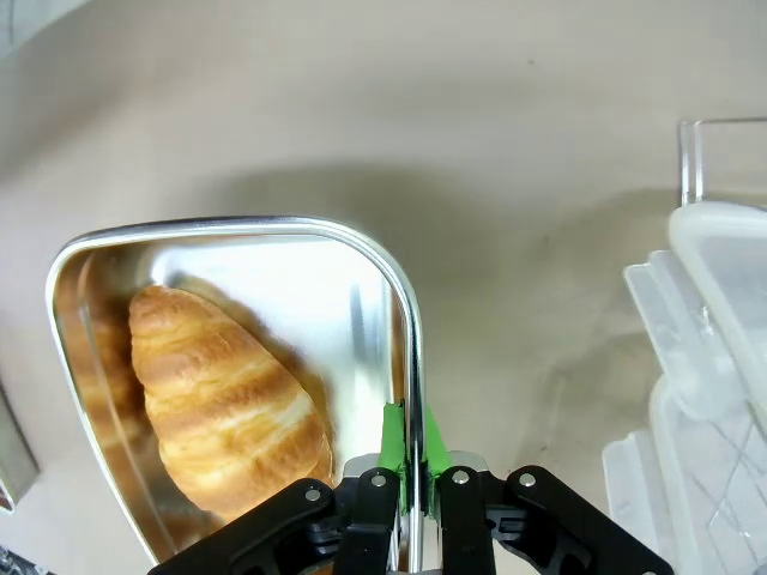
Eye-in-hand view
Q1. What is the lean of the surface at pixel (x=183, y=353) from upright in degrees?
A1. 55

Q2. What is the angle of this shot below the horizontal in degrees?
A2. 72

